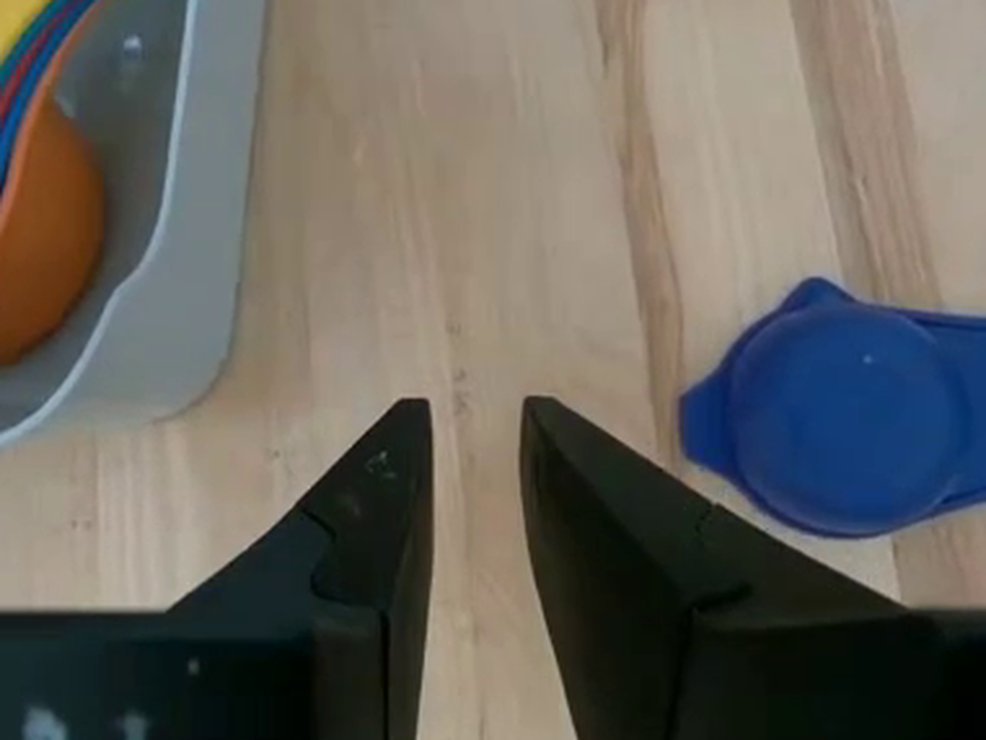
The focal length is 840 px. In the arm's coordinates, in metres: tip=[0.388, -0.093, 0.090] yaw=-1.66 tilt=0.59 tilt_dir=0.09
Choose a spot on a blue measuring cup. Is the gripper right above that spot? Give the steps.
Blue measuring cup: at (976, 420)
Spot straight below the gripper: (491, 469)
Offset right in the image ≈ 0.106 m
Offset up in the image ≈ 0.008 m
Image right, in the arm's axes = (cos(yaw), sin(yaw)) = (cos(-1.66), sin(-1.66)) = (-0.089, -0.996)
Image up, in the arm's axes = (-sin(yaw), cos(yaw)) = (0.996, -0.089)
Move = offset right × image right + offset up × image up = 0.106 × (-0.089, -0.996) + 0.008 × (0.996, -0.089) = (-0.001, -0.106) m
Goal = tip + move = (0.388, -0.093) + (-0.001, -0.106) = (0.387, -0.199) m
Distance to move = √((-0.001)² + (-0.106)²) = 0.106 m
Lined up (within 0.02 m)? 0.106 ≥ 0.02, so no
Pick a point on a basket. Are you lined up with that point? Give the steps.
Basket: at (200, 164)
Spot straight below the gripper: (491, 469)
Offset right in the image ≈ -0.059 m
Offset up in the image ≈ 0.062 m
Image right, in the arm's axes = (cos(yaw), sin(yaw)) = (cos(-1.66), sin(-1.66)) = (-0.089, -0.996)
Image up, in the arm's axes = (-sin(yaw), cos(yaw)) = (0.996, -0.089)
Move = offset right × image right + offset up × image up = -0.059 × (-0.089, -0.996) + 0.062 × (0.996, -0.089) = (0.067, 0.053) m
Goal = tip + move = (0.388, -0.093) + (0.067, 0.053) = (0.455, -0.040) m
Distance to move = √(0.067² + 0.053²) = 0.085 m
Lined up (within 0.02 m)? 0.085 ≥ 0.02, so no
